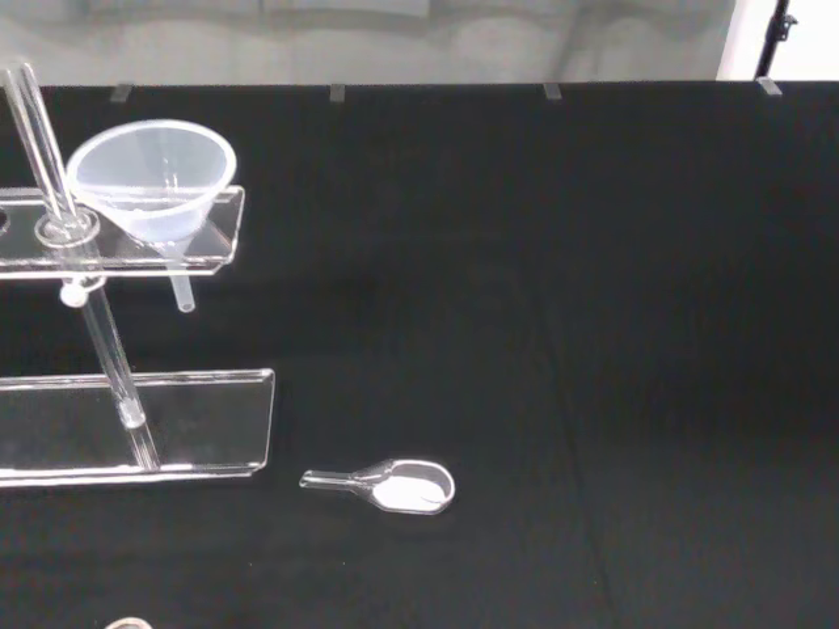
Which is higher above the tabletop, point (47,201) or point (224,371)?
Point (47,201).
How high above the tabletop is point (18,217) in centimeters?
~18.6 centimeters.
